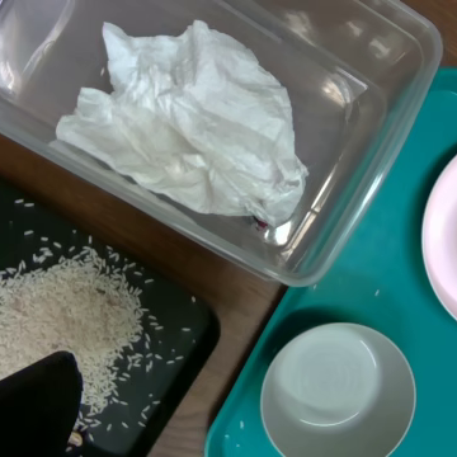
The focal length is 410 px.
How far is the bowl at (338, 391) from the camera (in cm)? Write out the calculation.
Physical size ≈ 12.2 cm
Edges: (262, 390), (414, 390)
Size in the image = 414 − 262 = 152 px
Distance = focal length × physical size ÷ size in the image = 410 × 12.2 ÷ 152 = 32.9 cm
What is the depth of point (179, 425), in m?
0.35
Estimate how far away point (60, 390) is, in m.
0.09
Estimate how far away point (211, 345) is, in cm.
34.9
